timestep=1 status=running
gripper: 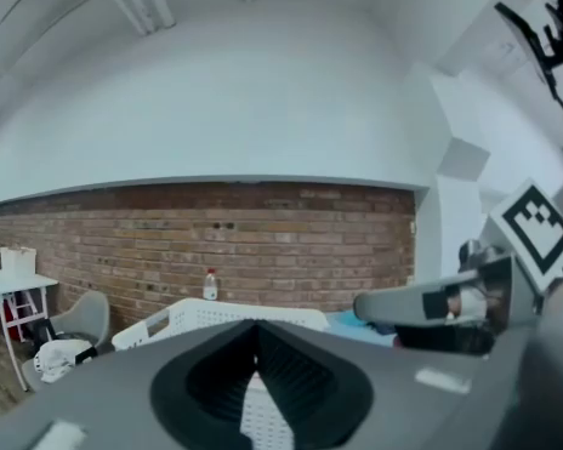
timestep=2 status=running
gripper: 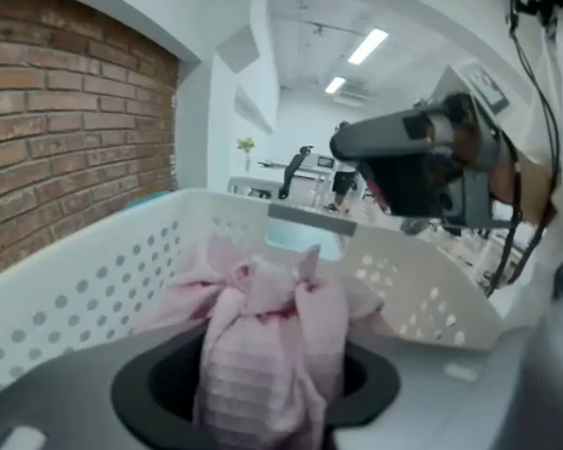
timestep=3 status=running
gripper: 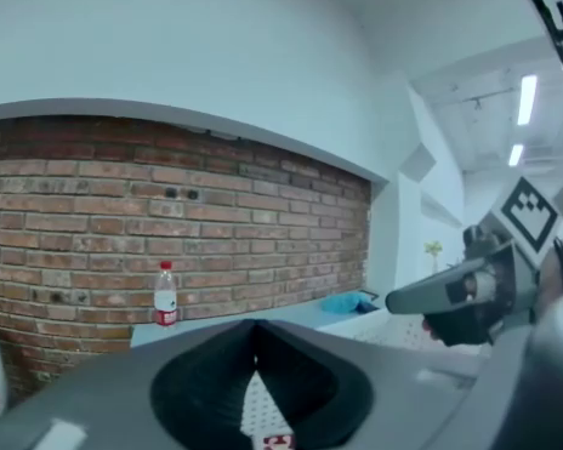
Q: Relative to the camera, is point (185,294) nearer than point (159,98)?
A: No.
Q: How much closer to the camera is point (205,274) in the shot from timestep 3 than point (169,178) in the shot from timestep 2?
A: 0.272 m.
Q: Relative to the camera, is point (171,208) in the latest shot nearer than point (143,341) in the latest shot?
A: No.
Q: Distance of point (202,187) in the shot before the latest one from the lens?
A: 0.946 m.
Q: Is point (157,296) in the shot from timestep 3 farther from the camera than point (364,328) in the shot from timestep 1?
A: No.
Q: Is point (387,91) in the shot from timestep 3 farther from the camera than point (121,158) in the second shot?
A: Yes.
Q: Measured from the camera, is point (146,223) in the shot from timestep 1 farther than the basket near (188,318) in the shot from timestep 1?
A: Yes.
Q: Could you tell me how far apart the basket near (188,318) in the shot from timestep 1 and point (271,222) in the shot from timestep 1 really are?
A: 0.611 m.
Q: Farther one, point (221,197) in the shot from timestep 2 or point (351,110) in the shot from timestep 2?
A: Point (351,110) in the shot from timestep 2.
